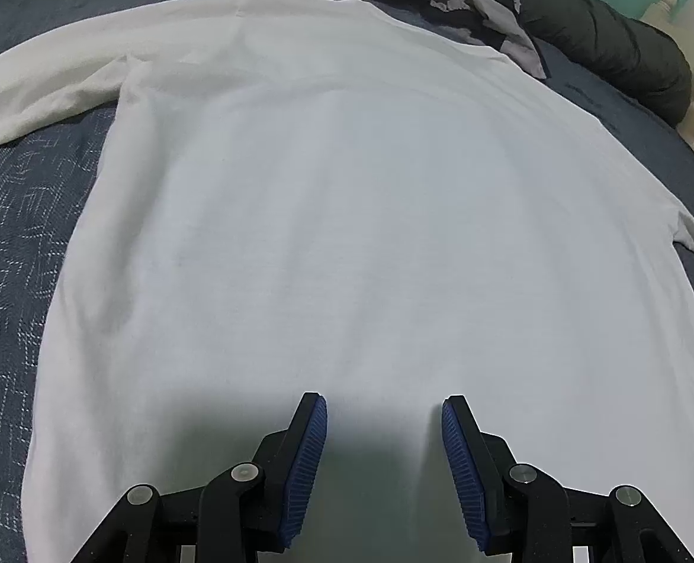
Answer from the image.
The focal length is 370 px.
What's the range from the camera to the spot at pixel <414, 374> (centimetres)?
12.4 centimeters
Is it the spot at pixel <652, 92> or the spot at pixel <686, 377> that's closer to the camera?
the spot at pixel <686, 377>
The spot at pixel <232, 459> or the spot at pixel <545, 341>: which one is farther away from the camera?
the spot at pixel <545, 341>
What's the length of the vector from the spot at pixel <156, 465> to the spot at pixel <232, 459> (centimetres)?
2.3 centimeters
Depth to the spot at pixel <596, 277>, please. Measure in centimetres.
19.2 centimeters
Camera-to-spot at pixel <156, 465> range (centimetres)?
8.5 centimeters
